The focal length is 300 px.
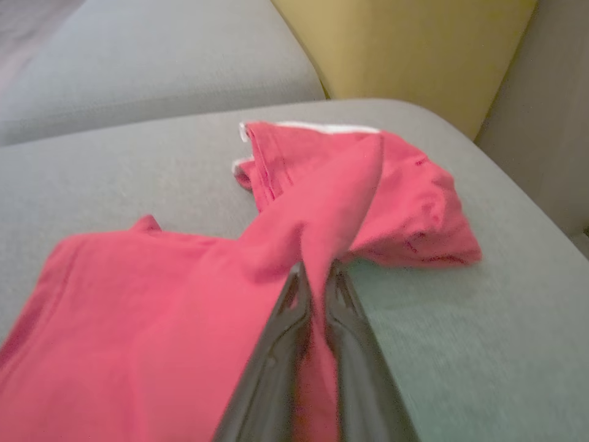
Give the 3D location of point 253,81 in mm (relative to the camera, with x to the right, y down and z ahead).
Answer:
(-67, -228, 518)

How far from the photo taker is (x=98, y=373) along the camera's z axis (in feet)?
0.487

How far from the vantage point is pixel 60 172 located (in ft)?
0.953

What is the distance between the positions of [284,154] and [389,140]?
0.104 metres

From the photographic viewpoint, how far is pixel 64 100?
0.487 meters

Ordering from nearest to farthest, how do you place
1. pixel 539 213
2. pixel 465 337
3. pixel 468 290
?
1. pixel 465 337
2. pixel 468 290
3. pixel 539 213

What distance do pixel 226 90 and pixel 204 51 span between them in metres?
0.101

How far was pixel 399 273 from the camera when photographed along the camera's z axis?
0.209m

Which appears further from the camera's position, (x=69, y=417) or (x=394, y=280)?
(x=394, y=280)

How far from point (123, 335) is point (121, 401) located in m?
0.035

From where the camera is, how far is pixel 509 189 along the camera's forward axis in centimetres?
29.1

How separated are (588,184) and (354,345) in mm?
764

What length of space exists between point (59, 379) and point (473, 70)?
2.142 ft

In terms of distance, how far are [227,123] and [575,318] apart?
0.364 m

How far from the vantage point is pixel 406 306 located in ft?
0.630

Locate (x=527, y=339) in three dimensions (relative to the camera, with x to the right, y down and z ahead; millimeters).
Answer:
(150, 76, 177)

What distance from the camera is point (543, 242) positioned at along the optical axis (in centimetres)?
23.7

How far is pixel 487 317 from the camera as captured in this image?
0.187 m

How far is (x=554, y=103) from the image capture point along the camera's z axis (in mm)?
487

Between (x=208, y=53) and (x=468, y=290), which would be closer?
(x=468, y=290)

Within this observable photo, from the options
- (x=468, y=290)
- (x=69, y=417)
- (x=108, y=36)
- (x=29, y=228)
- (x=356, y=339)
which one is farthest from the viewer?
(x=108, y=36)

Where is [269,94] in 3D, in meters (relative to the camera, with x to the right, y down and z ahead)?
(-0.041, -0.209, 0.521)

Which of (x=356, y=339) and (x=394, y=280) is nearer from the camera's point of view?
(x=356, y=339)
